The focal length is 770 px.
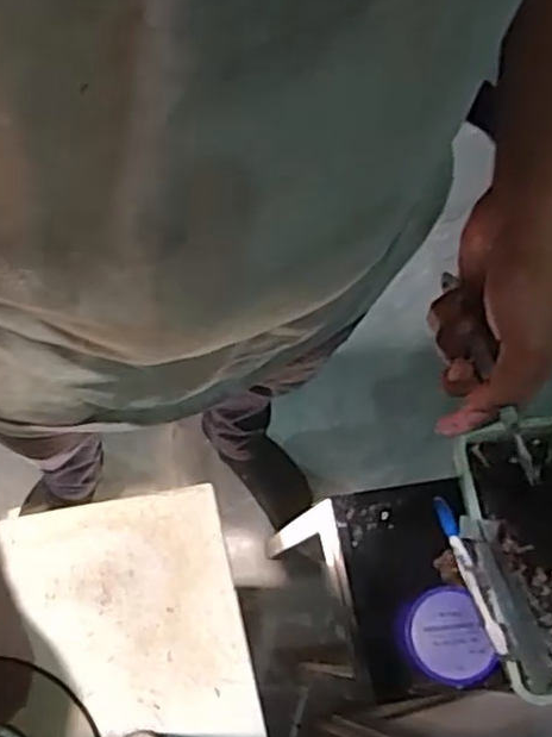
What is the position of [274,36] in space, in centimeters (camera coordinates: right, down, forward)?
(-0.3, -8.6, 21.3)

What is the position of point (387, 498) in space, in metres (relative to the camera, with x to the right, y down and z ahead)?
(0.118, 0.149, 0.881)

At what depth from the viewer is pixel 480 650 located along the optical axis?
777 mm

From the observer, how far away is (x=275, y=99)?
0.232 m

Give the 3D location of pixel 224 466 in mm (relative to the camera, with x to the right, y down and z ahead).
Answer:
(-96, 171, 1302)

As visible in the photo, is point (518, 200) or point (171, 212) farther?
point (518, 200)

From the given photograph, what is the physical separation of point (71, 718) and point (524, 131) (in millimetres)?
401

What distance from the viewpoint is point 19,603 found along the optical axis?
1.358ft

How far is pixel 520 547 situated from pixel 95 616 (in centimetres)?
54.4

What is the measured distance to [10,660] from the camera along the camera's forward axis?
0.401 metres

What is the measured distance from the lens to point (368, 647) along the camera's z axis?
0.828 m

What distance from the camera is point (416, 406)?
138.2 cm

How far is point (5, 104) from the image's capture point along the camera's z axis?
210mm

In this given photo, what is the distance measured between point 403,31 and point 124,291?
0.134m

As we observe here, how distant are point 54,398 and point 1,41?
1.010ft

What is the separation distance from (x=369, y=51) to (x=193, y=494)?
29.0 cm

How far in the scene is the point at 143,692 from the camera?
0.410 meters

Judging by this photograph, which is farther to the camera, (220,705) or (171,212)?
(220,705)

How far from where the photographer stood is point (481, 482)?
0.876 metres

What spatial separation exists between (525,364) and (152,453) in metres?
0.944
